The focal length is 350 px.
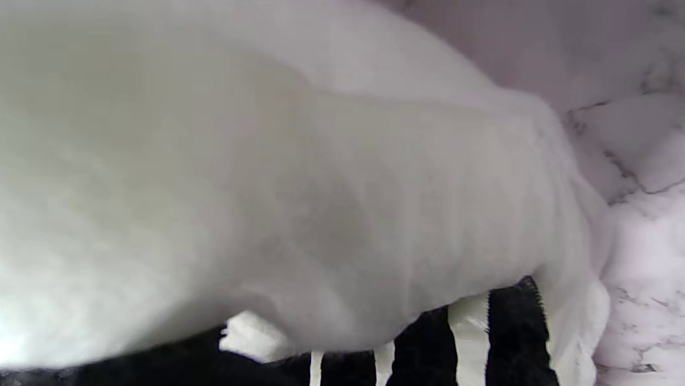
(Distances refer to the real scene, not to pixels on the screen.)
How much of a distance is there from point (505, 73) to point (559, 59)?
1.7 centimetres

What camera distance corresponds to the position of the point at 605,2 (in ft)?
0.33

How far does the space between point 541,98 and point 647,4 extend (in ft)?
0.11

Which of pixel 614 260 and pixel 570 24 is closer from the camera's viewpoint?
pixel 570 24

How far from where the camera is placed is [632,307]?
0.16 metres

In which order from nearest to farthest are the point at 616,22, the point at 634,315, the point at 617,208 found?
1. the point at 616,22
2. the point at 617,208
3. the point at 634,315

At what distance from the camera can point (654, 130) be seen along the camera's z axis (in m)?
0.11

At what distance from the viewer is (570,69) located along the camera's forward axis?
11.2 cm

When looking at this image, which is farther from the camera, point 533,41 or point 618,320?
point 618,320

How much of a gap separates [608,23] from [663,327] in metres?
0.15

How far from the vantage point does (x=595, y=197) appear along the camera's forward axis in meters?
0.13

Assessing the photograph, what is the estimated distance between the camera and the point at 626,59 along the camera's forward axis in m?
0.10

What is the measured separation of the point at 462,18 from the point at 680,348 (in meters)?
0.19

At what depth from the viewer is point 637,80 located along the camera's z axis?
0.11 metres

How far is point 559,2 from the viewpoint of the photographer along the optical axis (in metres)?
0.10

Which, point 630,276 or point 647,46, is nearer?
point 647,46

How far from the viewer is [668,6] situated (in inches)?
3.69

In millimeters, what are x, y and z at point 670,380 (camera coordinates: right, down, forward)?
(184, 104, 184)

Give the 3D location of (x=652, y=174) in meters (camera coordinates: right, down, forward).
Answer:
(0.109, -0.006, 0.121)

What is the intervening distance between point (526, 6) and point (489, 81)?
0.02 meters

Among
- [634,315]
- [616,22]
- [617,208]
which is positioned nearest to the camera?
[616,22]

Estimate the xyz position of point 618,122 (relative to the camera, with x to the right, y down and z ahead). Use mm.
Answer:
(91, -23, 116)

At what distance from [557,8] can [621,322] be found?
0.518 feet
